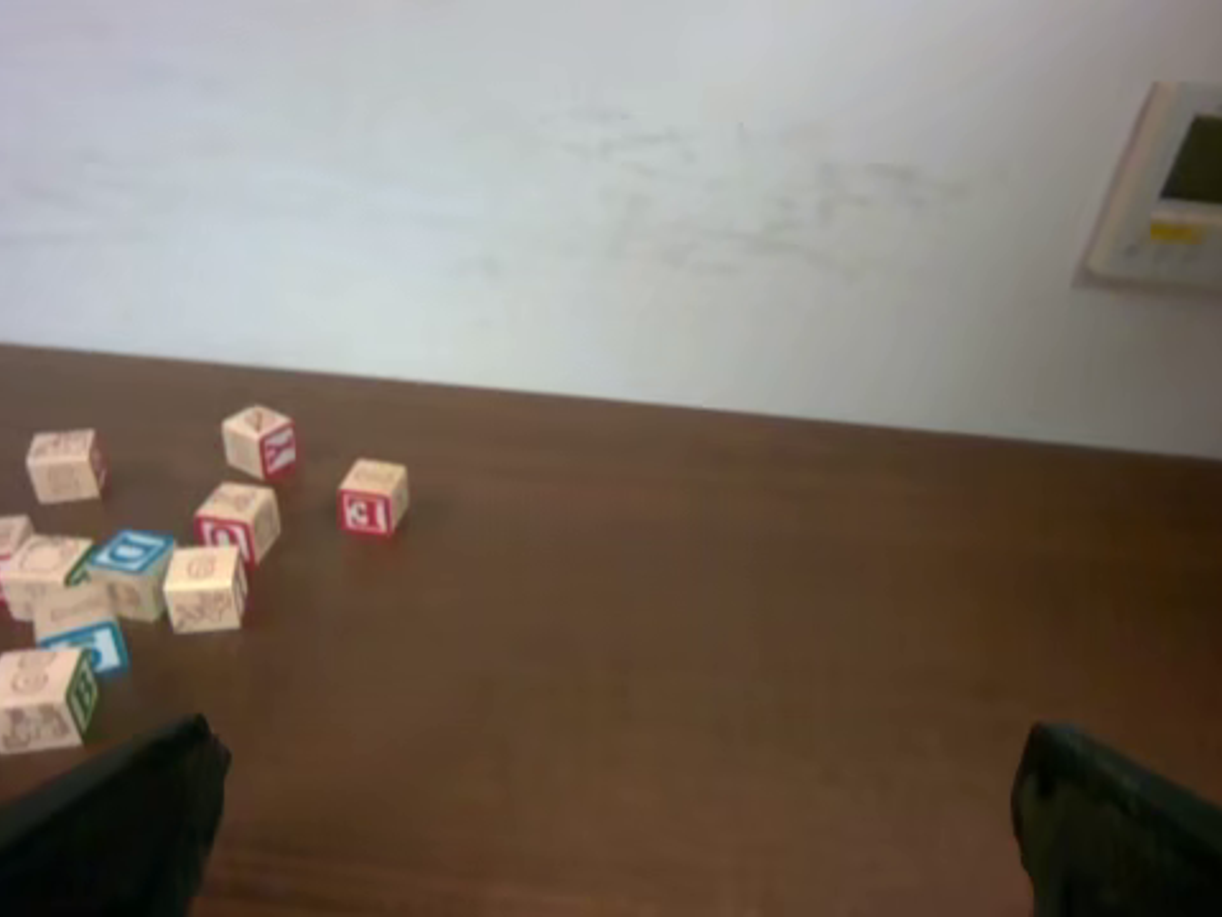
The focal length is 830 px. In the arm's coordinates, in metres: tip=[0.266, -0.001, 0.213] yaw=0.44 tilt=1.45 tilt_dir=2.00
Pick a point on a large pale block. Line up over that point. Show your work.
Large pale block: at (36, 704)
Spot straight below the gripper: below the picture
Error right in the picture ≈ -0.212 m
Error up in the picture ≈ 0.157 m
Picture right, in the arm's axes = (cos(yaw), sin(yaw)) = (cos(0.44), sin(0.44)) = (0.905, 0.426)
Picture up, in the arm's axes = (-sin(yaw), cos(yaw)) = (-0.426, 0.905)
Move = error right × picture right + error up × picture up = -0.212 × (0.905, 0.426) + 0.157 × (-0.426, 0.905) = (-0.259, 0.052) m
Target = tip + move = (0.266, -0.001) + (-0.259, 0.052) = (0.007, 0.051) m
Length of the move = √((-0.259)² + 0.052²) = 0.264 m
Lined up already (within 0.02 m)? 0.264 ≥ 0.02, so no
